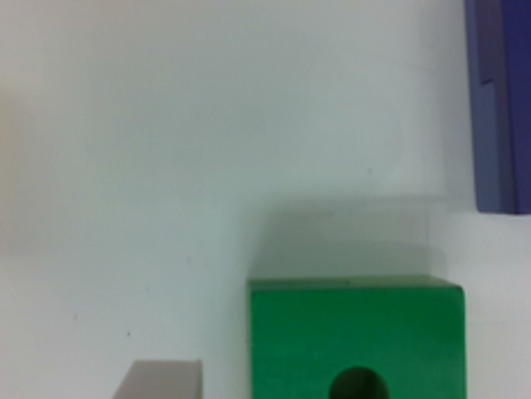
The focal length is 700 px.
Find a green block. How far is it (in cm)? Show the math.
Location: (361, 356)
Opposite edges: (254, 377), (463, 377)
Apparent span = 463 − 254 = 209 px
True span ≈ 5.6 cm
Distance from the camera = focal length × true span ÷ apparent span = 700 × 5.6 ÷ 209 = 18.8 cm
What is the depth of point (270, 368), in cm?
18.7
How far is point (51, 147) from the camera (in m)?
0.215
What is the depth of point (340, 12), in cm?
21.6
